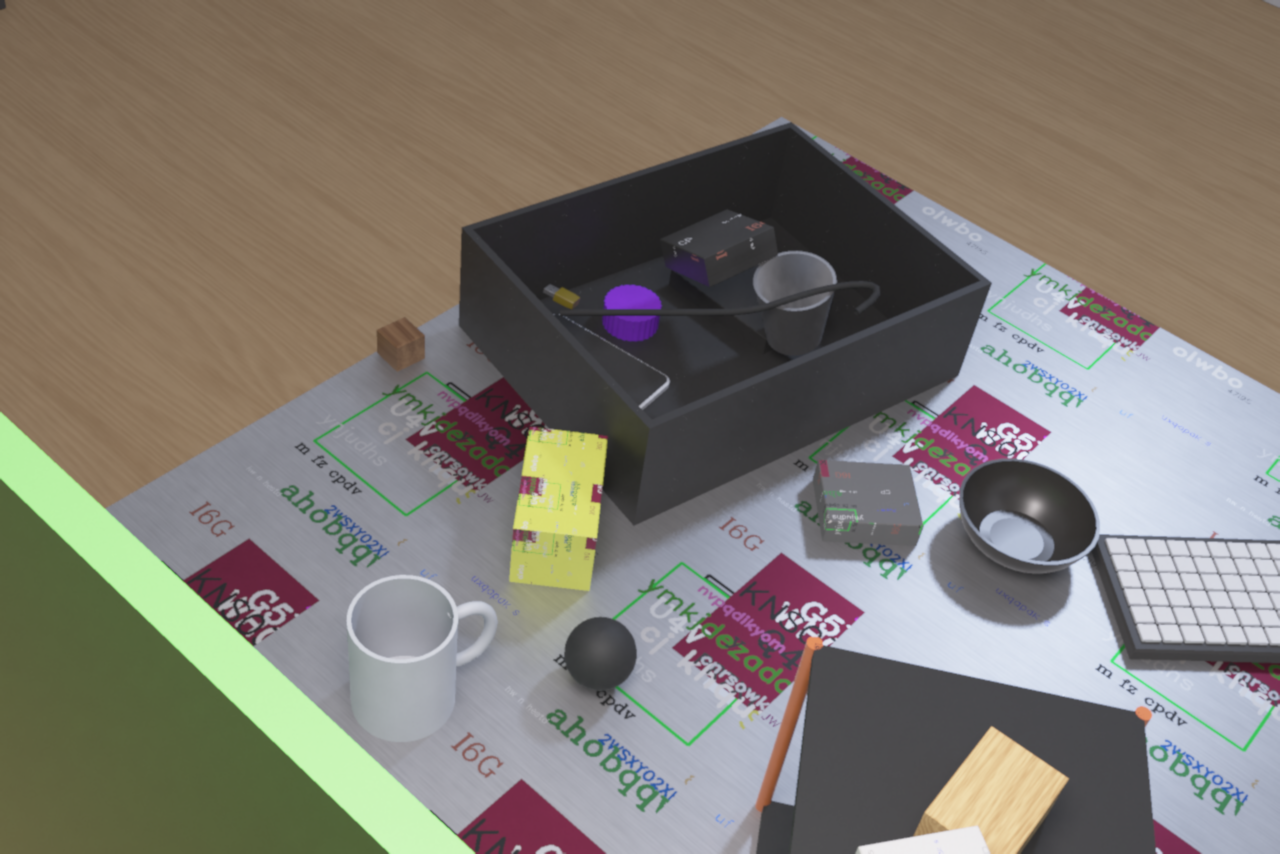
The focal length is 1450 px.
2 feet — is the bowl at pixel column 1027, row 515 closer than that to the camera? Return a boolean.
false
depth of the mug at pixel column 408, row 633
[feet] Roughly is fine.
4 feet
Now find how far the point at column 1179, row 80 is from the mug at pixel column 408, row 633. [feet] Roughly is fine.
11 feet
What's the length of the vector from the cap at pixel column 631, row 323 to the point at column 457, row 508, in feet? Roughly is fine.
1 foot
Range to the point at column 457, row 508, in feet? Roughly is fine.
4 feet
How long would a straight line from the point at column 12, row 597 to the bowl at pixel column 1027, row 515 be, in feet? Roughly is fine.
3 feet
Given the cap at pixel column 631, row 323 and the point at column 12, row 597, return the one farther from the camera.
the cap at pixel column 631, row 323
